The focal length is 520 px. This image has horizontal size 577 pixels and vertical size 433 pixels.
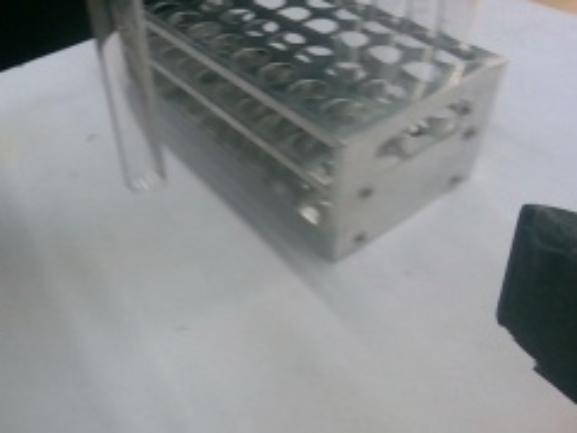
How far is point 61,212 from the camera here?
0.30 metres

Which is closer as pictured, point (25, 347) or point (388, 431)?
point (388, 431)

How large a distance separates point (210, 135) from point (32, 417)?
0.19 meters

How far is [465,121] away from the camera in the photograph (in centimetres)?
27.4

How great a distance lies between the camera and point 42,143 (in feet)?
1.16

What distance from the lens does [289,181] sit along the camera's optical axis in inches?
10.92

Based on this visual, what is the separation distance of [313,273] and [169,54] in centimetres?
17.0

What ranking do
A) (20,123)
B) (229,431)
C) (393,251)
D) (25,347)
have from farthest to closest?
(20,123) > (393,251) > (25,347) > (229,431)

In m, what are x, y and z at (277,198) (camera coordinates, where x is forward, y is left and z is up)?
(0.307, 0.007, 0.010)

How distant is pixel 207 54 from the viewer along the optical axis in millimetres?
286

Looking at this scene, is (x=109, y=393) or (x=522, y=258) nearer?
(x=522, y=258)

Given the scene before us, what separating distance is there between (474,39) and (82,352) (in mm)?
362

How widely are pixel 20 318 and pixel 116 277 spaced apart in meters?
0.05

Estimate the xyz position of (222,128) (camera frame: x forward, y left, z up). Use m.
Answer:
(0.315, 0.041, 0.053)

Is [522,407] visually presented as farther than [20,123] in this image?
No

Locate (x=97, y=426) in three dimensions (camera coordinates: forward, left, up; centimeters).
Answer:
(20.9, 8.0, -8.9)

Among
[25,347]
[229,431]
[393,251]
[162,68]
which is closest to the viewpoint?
[229,431]

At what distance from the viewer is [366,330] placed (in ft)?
0.80

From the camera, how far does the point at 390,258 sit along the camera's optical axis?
0.27 metres

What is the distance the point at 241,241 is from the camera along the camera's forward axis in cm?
28.3

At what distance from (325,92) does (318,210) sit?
5.7 centimetres

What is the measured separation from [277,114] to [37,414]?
18.1 cm

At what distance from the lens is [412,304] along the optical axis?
0.831ft
